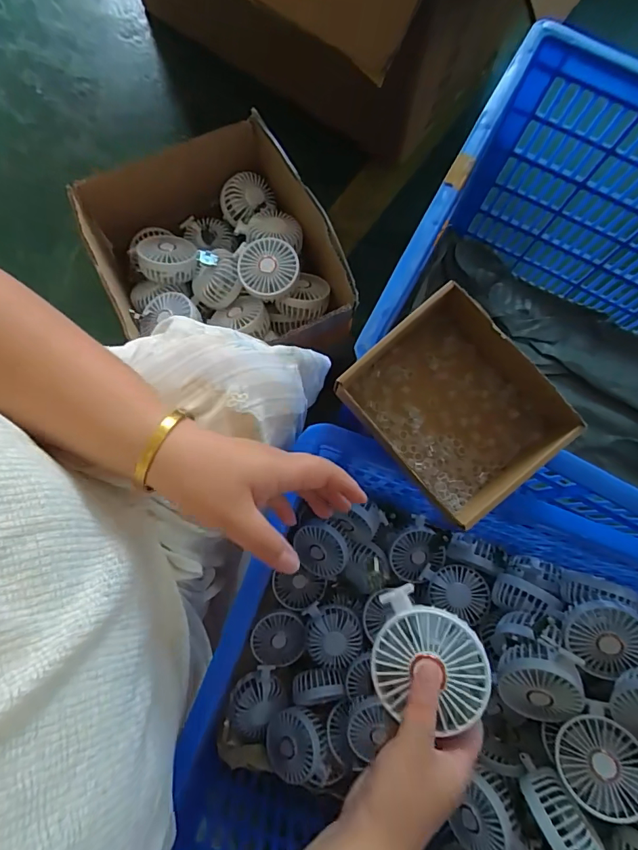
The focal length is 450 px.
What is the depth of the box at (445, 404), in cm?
39.5
